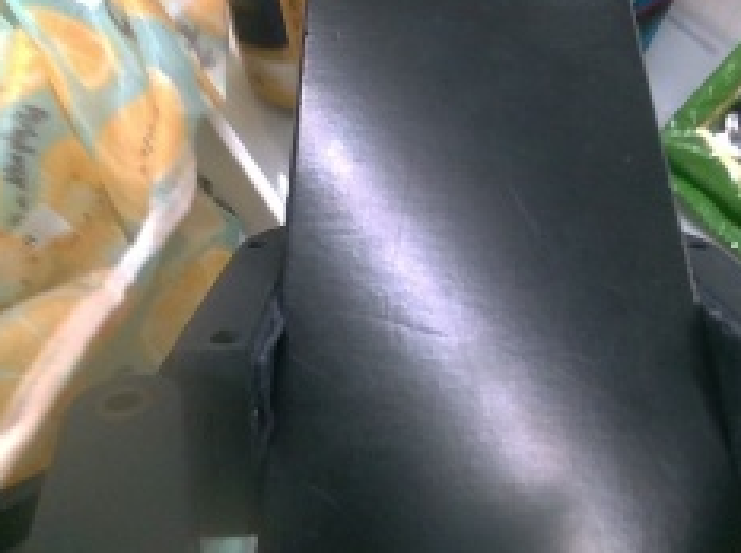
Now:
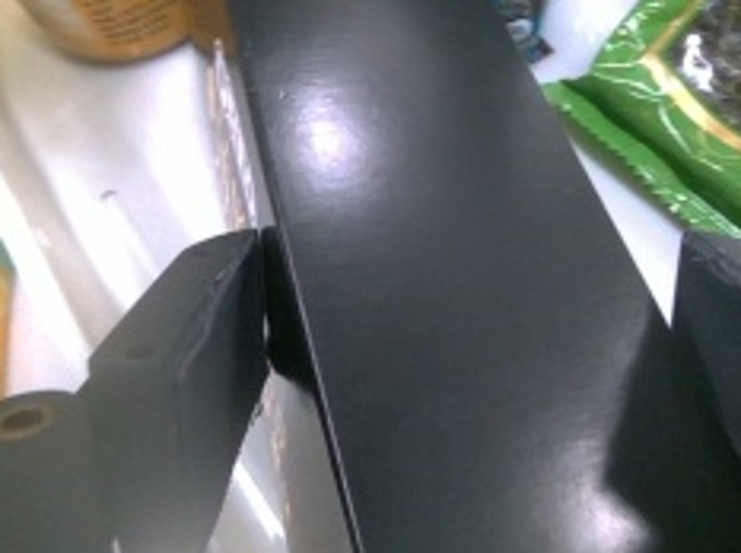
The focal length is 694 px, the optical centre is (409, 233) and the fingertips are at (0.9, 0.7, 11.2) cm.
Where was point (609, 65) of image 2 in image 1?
[673, 134]
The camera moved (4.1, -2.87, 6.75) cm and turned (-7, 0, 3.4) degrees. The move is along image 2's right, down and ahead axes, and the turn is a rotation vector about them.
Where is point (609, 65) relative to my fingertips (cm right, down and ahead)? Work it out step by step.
In image 1: (673, 134)
Lens distortion: small
Without the rotation = (673, 134) rotated by (7, 0, -3.4) degrees = (671, 29)
Disparity in x = 671 - 609 = 62 px
Pixels from centre = 671 - 409 = 262 px
Depth = (focal length × move right - pixels from centre × move ahead) / disparity = (694 × 4.1 - 262 × 6.75) / 62 = (2845.4 - 1768.5) / 62 = 1076.9 / 62 = 17.4 cm
Right of the camera = (x - centre x) × depth / focal length = (609 - 409) × 17.4 / 694 = 5.0 cm
Down from the camera = (y - centre y) × depth / focal length = (65 - 233) × 17.4 / 694 = -4.2 cm
Offset = (right, down, depth) - fingertips = (5.0, -4.2, 17.4) - (0.9, 0.7, 11.2) = (4.1, -4.9, 6.2) cm
Between the fingers? no
